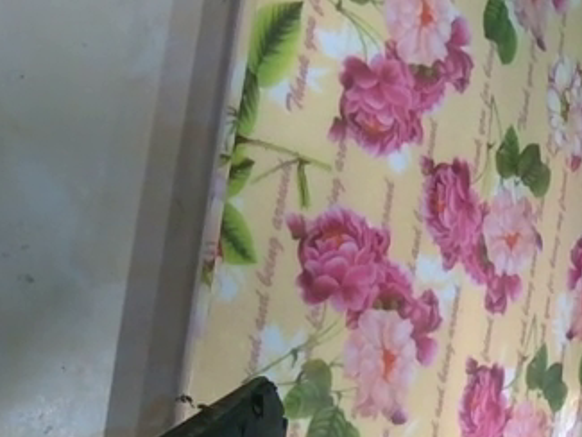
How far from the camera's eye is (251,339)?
201 mm

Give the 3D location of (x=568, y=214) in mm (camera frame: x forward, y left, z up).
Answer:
(298, -111, 3)

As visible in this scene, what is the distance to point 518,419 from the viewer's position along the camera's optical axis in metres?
0.276

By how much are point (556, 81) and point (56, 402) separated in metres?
0.211

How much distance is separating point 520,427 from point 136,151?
17.6 centimetres

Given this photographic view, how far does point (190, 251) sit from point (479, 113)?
11.6cm

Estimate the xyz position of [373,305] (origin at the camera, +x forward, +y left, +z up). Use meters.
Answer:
(0.227, -0.024, -0.025)

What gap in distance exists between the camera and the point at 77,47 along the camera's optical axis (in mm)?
179

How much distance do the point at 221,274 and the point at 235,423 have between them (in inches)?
3.01

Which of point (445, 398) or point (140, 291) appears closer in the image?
point (140, 291)

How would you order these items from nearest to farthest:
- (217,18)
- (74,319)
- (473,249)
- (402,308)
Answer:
1. (74,319)
2. (217,18)
3. (402,308)
4. (473,249)

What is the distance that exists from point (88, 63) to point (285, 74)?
5.0 centimetres

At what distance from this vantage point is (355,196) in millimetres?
223

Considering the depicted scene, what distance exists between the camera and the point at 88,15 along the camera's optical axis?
0.589 feet

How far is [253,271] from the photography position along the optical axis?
20.2cm

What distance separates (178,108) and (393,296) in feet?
0.272

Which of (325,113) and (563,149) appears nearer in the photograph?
(325,113)

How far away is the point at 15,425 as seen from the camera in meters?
0.169

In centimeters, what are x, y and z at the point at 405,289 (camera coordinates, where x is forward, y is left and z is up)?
(23.6, -3.5, -2.1)

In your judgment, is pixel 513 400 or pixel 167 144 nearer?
pixel 167 144

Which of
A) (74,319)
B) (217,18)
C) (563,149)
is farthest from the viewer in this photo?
(563,149)

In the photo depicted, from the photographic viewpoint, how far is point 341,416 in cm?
21.9

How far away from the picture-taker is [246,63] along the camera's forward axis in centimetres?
18.6
